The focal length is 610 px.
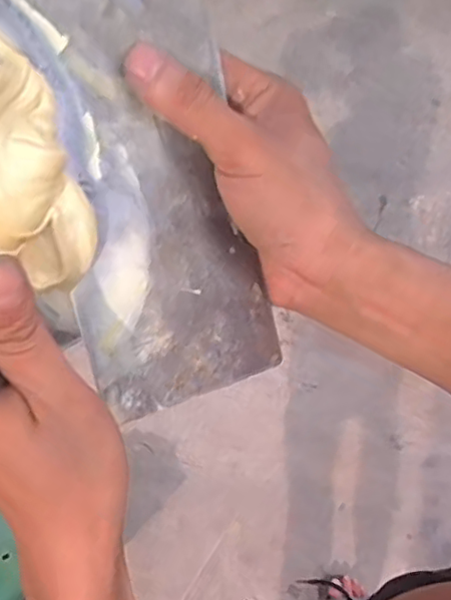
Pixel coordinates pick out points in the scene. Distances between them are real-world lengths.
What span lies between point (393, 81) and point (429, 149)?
268 millimetres

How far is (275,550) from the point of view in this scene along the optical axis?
4.434 feet

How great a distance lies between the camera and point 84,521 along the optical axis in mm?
215

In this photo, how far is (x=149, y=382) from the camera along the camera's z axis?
26.8cm

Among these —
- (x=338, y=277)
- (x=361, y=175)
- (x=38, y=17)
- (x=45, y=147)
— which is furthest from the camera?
(x=361, y=175)

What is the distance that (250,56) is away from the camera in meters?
2.386

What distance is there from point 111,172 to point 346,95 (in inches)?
77.52

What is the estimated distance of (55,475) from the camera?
204 millimetres

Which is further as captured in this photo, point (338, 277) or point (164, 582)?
point (164, 582)

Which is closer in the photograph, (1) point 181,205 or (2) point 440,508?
(1) point 181,205

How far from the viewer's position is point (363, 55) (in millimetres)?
2154

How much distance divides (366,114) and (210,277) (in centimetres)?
193.0

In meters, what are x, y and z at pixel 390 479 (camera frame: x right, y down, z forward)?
(0.390, 0.431, 1.459)

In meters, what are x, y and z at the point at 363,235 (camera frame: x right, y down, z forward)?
(0.061, -0.027, 0.291)

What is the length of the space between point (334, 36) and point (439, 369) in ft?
6.689

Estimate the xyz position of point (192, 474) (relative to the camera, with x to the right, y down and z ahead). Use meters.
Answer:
(-0.079, 0.424, 1.440)

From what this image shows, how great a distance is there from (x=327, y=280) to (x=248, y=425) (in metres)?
1.239

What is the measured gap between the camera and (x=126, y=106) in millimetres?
274

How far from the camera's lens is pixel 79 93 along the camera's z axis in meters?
0.264

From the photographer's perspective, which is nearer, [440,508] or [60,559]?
[60,559]

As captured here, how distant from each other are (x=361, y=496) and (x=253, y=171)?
1321 mm

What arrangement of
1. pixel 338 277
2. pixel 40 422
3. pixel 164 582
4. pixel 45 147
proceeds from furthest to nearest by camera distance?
pixel 164 582, pixel 338 277, pixel 45 147, pixel 40 422

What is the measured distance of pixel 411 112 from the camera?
6.846 feet
